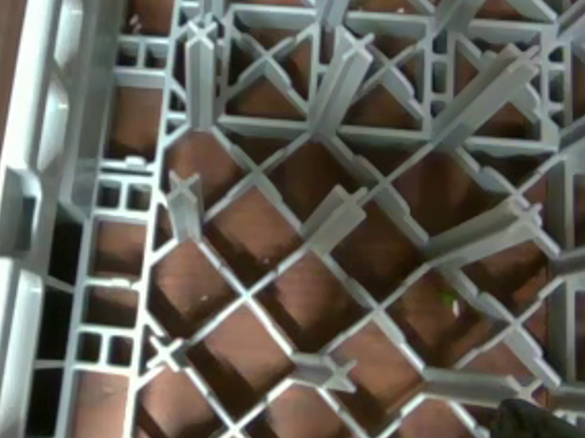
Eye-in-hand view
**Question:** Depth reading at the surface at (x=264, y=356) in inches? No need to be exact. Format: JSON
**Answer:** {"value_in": 12}

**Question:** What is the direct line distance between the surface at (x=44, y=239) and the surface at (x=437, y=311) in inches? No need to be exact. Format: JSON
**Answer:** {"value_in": 7}

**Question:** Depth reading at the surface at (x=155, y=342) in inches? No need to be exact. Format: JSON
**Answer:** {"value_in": 11}

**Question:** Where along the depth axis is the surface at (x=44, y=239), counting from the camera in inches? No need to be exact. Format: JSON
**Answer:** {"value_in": 9}

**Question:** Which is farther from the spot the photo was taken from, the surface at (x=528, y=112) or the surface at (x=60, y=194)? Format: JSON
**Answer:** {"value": "surface at (x=528, y=112)"}

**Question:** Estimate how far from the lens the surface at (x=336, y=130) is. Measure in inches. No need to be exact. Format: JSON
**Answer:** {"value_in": 12}

